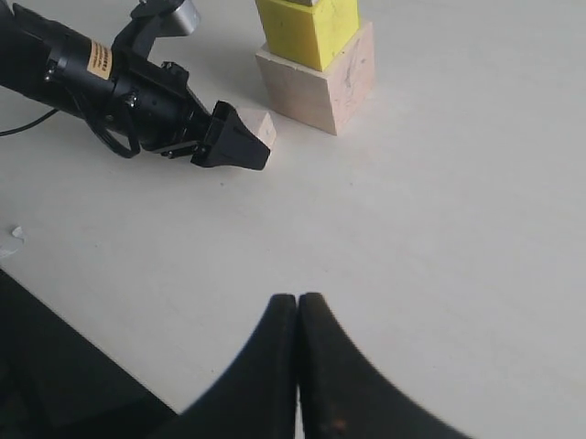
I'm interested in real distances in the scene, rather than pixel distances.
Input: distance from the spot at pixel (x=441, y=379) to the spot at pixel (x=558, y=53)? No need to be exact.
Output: I'd say 34 centimeters.
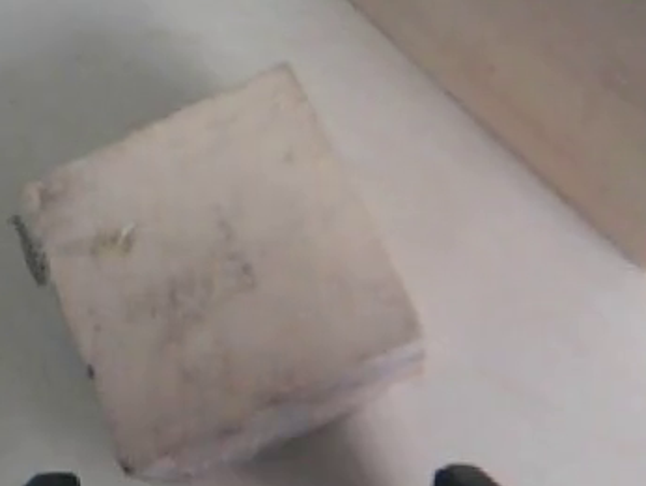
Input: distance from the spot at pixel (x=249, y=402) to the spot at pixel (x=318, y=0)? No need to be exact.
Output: I'd say 9 centimeters.
